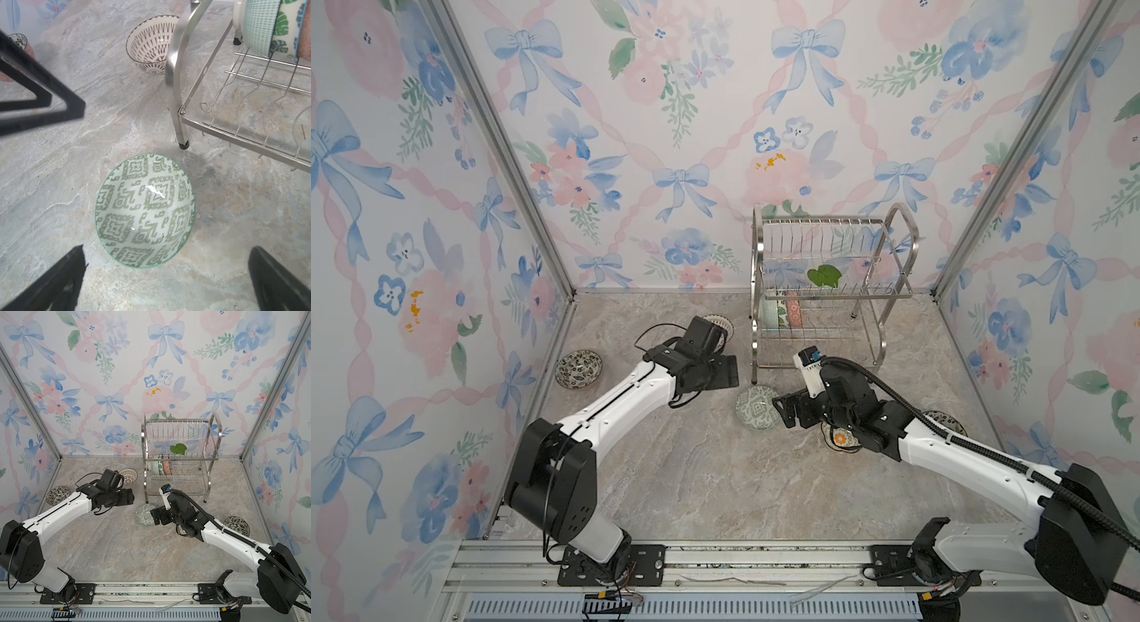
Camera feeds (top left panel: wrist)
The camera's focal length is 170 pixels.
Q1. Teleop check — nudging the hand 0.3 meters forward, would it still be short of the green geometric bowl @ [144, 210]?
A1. no

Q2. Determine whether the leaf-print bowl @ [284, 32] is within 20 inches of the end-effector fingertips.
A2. yes

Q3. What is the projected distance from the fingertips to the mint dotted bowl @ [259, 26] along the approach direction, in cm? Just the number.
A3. 18.4

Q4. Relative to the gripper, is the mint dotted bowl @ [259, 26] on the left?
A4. no

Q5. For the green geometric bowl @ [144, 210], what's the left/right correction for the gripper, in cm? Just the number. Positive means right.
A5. -3.0

